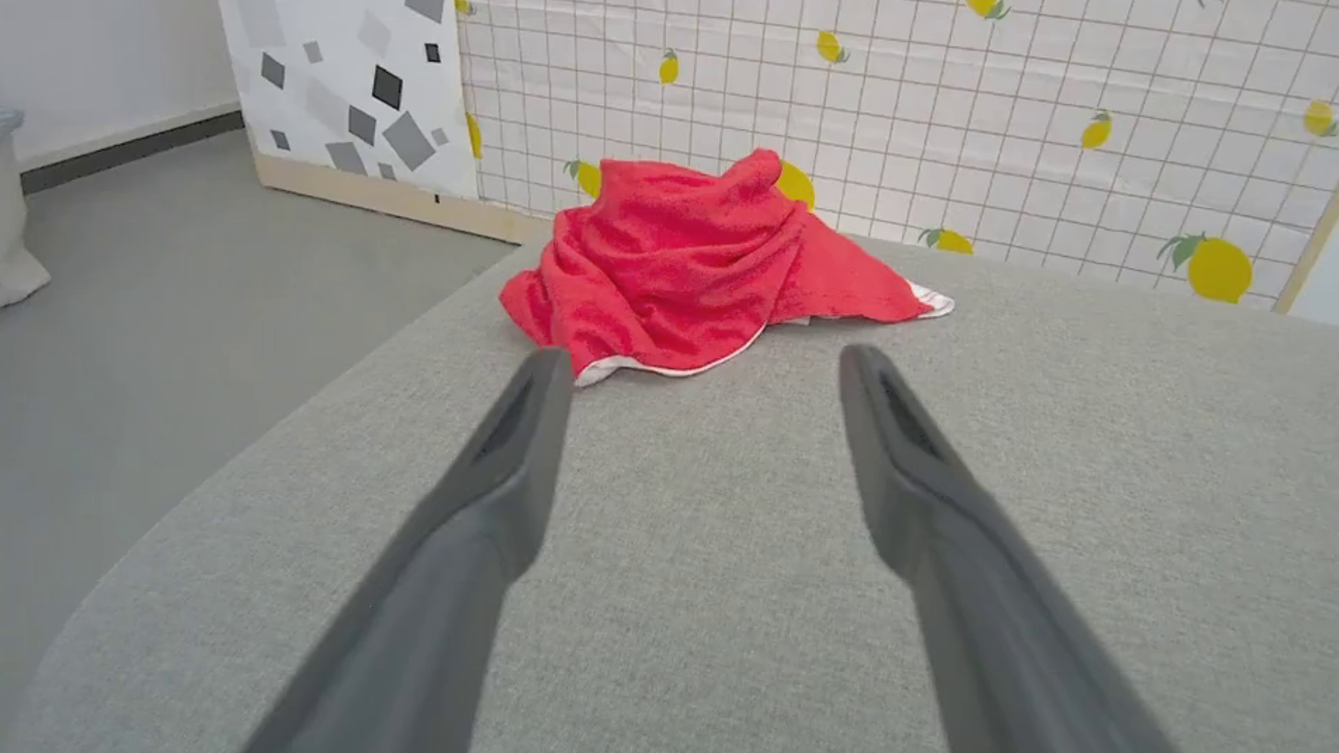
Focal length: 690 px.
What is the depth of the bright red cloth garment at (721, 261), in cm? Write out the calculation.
Actual size ≈ 9.8 cm
Endpoints: (713, 177), (731, 356)
Size in the image = √((731 − 713)² + (356 − 177)²) = 180 px
Distance from the camera = focal length × actual size / size in the image = 690 × 9.8 / 180 = 37.6 cm
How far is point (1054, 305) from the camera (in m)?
0.44
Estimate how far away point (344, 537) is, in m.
0.28
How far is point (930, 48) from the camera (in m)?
0.89
